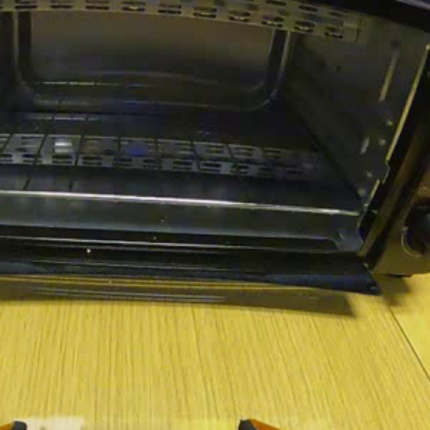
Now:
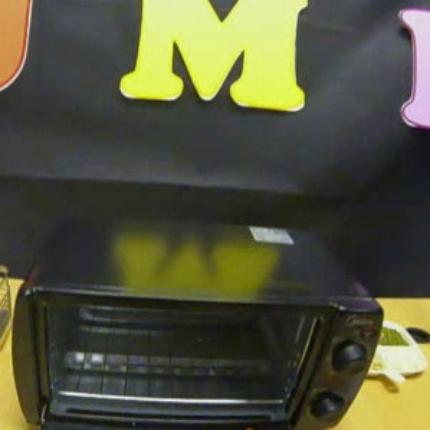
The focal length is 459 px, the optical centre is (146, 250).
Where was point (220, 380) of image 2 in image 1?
[240, 182]
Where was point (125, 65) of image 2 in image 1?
out of view
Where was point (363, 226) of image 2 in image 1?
hidden
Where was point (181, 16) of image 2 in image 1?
out of view
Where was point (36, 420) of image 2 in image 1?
out of view
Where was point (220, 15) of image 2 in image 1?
out of view
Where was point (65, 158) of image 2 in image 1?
out of view
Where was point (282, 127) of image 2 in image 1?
out of view
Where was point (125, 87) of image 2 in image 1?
out of view
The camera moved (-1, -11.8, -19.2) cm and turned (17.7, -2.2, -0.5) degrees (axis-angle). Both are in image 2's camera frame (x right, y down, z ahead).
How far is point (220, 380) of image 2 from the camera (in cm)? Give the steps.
Same point in image 1: (240, 182)
Lens distortion: too large to triangulate
Depth by eye ≈ 45.6 cm
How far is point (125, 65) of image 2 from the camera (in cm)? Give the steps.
Same point in image 1: out of view, so can't triangulate
Depth by eye ≈ 74.9 cm
